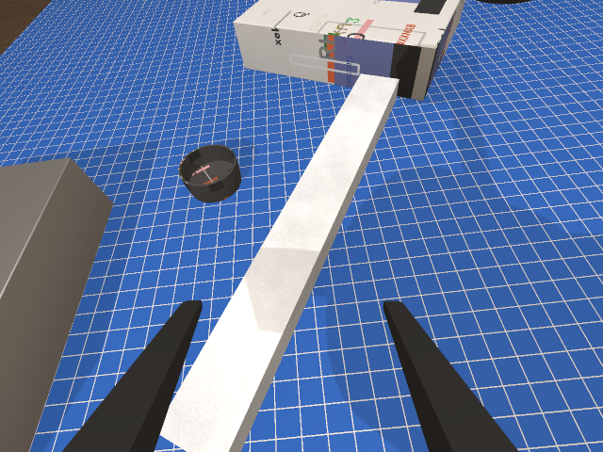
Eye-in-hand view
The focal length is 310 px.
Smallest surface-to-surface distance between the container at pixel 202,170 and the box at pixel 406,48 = 4.6 inches
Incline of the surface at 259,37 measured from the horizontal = 90°
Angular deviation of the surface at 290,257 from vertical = 90°
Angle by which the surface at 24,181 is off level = 0°
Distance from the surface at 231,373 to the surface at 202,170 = 5.7 inches
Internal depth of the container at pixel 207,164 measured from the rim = 0.5 inches
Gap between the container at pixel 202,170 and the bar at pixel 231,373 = 1.8 inches
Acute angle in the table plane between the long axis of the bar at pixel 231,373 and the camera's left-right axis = 66°
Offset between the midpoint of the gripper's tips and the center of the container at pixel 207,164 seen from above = 4.9 inches
